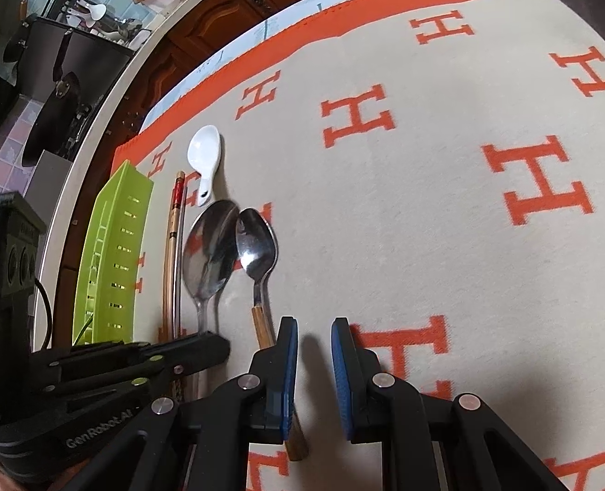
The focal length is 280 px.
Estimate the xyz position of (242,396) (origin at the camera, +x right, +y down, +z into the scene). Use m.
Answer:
(-0.018, 0.044, 0.074)

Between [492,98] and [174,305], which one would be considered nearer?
[492,98]

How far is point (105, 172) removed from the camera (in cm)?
52.1

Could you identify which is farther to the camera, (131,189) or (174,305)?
(131,189)

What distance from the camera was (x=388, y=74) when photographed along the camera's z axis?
16.3cm

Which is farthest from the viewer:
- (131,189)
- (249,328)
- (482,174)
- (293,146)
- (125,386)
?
(131,189)

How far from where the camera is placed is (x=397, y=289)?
122mm

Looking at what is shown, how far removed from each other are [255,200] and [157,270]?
0.421ft

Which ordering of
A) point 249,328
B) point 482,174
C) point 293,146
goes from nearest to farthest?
point 482,174, point 249,328, point 293,146

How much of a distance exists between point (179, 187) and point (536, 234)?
0.925 ft

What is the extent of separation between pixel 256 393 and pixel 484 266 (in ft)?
0.337

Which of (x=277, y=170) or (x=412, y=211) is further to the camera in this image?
(x=277, y=170)

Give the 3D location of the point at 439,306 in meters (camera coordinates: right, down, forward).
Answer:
(0.059, 0.026, 0.109)

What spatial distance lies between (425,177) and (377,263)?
2.00 inches

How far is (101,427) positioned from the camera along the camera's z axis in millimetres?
66

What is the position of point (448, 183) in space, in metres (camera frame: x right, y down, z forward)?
(0.070, -0.031, 0.122)

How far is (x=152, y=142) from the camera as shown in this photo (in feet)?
1.234

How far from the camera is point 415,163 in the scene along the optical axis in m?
0.135

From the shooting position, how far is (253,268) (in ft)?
0.538

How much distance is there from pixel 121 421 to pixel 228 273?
11.7 cm

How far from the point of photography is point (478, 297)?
10.1 centimetres

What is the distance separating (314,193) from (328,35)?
183 millimetres

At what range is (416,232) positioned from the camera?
0.410ft
